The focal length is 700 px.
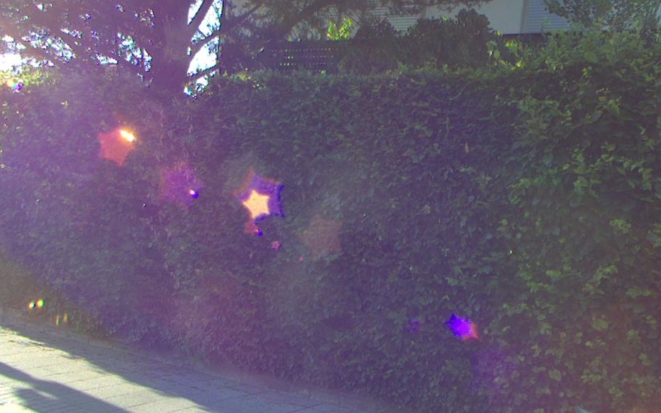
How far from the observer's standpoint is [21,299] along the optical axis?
8.42 m

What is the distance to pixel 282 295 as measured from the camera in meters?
6.32

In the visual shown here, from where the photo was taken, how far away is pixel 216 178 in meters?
6.71

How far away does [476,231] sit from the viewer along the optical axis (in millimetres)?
5446

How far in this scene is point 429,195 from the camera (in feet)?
18.7

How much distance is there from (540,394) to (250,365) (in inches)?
108

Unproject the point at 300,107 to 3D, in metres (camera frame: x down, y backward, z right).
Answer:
(-0.84, -6.33, -0.27)

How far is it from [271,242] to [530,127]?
246cm

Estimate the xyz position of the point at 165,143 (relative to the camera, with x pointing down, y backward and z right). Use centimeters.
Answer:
(-61, -721, -169)

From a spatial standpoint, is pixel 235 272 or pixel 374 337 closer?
pixel 374 337

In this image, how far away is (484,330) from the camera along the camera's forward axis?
5464mm

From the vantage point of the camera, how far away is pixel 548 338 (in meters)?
5.17

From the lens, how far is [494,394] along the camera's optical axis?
5.37 meters

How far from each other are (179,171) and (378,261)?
236 cm

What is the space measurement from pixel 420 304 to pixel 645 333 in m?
1.67

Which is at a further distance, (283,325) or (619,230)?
(283,325)

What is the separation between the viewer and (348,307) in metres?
6.10

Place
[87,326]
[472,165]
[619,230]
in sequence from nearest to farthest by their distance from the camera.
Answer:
[619,230] → [472,165] → [87,326]

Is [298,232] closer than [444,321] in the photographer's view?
No

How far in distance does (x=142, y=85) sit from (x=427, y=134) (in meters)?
3.34

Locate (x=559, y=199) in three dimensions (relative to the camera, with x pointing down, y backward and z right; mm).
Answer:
(-45, -5141, 1677)

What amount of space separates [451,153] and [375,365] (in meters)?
1.86

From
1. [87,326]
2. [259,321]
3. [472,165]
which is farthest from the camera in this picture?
[87,326]
